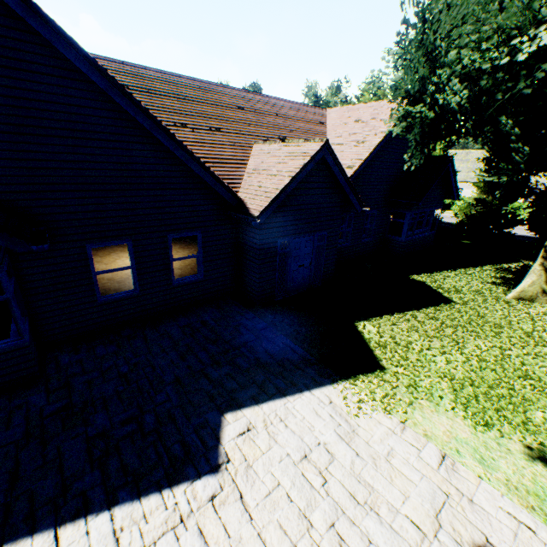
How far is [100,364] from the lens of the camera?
653 centimetres

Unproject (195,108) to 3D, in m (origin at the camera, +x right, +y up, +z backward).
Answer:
(-3.01, 6.36, -10.52)

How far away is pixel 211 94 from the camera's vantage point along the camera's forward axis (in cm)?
1162

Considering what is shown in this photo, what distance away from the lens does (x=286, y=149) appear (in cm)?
929

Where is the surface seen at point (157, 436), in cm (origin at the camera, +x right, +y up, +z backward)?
(-208, -292, -490)

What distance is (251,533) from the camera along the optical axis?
12.1ft

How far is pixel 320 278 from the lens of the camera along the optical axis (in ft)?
37.5

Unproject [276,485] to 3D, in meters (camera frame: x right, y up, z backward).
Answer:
(0.05, -3.29, -4.23)

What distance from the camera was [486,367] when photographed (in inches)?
272

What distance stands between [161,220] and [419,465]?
7994 millimetres

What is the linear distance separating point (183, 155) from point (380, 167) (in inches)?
404

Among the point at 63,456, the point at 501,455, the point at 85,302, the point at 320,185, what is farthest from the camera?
the point at 320,185

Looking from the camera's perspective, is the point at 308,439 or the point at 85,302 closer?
the point at 308,439

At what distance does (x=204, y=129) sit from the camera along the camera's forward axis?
10.0 m

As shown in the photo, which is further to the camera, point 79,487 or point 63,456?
point 63,456

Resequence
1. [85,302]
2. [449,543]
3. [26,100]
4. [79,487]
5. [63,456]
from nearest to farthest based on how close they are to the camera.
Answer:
1. [449,543]
2. [79,487]
3. [63,456]
4. [26,100]
5. [85,302]

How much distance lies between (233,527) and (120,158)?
7.61m

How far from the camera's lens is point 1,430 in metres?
4.88

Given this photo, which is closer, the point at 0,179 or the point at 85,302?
the point at 0,179

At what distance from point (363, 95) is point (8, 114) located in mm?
23886

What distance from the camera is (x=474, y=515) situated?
398 cm

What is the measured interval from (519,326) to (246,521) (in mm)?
10129

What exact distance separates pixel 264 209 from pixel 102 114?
4319 mm
